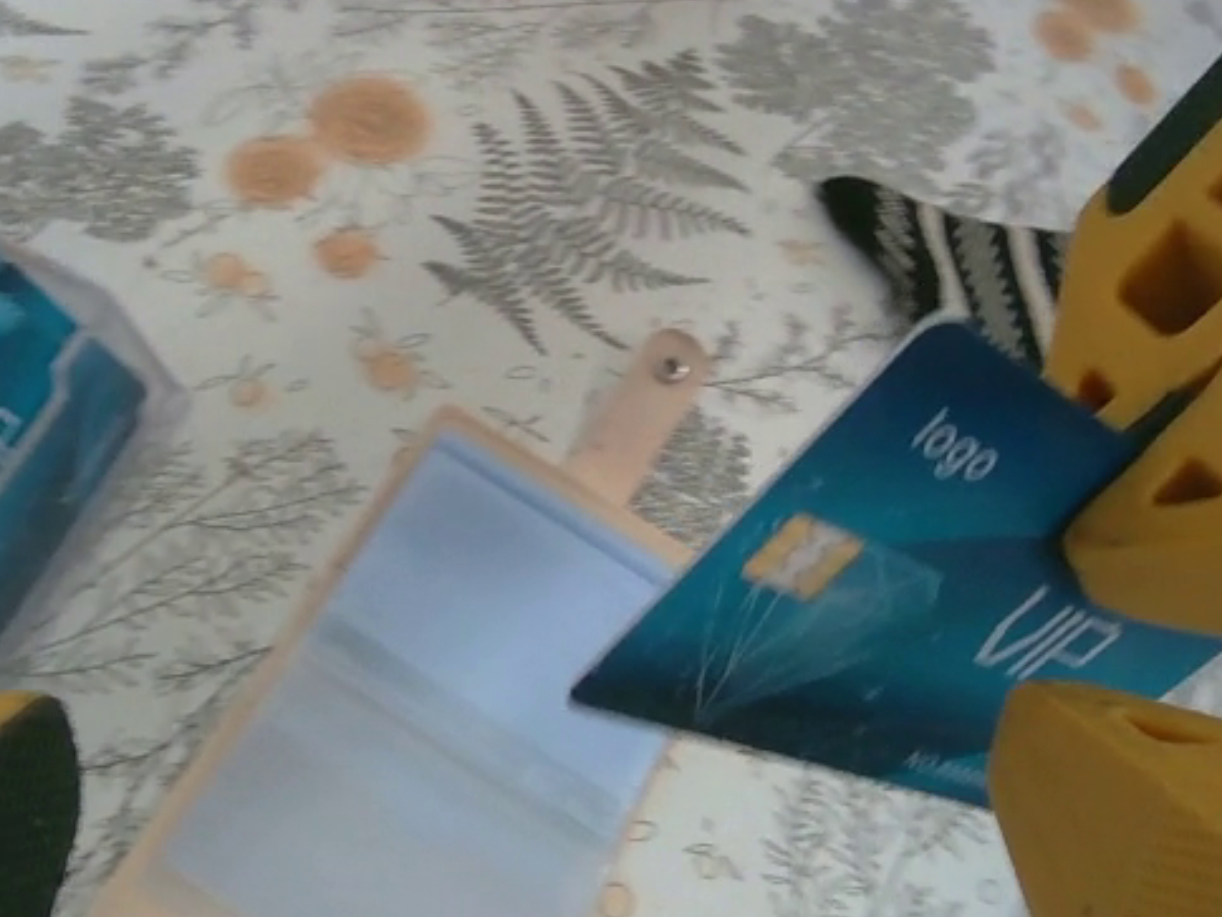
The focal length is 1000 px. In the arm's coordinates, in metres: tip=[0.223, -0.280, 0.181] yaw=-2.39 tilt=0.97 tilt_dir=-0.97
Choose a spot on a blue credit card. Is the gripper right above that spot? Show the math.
Blue credit card: at (897, 607)
Where the gripper would land: (382, 849)
Offset right in the picture ≈ 0.041 m
Offset up in the picture ≈ 0.013 m
Picture right, in the arm's axes = (cos(yaw), sin(yaw)) = (cos(-2.39), sin(-2.39)) = (-0.731, -0.683)
Picture up, in the arm's axes = (-sin(yaw), cos(yaw)) = (0.683, -0.731)
Move = offset right × picture right + offset up × picture up = 0.041 × (-0.731, -0.683) + 0.013 × (0.683, -0.731) = (-0.021, -0.038) m
New position = tip + move = (0.223, -0.280) + (-0.021, -0.038) = (0.202, -0.318) m
Length of the move = √((-0.021)² + (-0.038)²) = 0.043 m
Lined up (within 0.02 m)? 0.043 ≥ 0.02, so no
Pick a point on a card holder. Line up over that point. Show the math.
Card holder: at (382, 759)
Where the gripper would land: (382, 849)
Offset right in the picture ≈ -0.001 m
Offset up in the picture ≈ 0.020 m
Picture right, in the arm's axes = (cos(yaw), sin(yaw)) = (cos(-2.39), sin(-2.39)) = (-0.731, -0.683)
Picture up, in the arm's axes = (-sin(yaw), cos(yaw)) = (0.683, -0.731)
Move = offset right × picture right + offset up × picture up = -0.001 × (-0.731, -0.683) + 0.020 × (0.683, -0.731) = (0.014, -0.014) m
New position = tip + move = (0.223, -0.280) + (0.014, -0.014) = (0.237, -0.294) m
Length of the move = √(0.014² + (-0.014)²) = 0.01980 m
Lined up before moving (within 0.02 m)? 0.01980 < 0.02, so yes
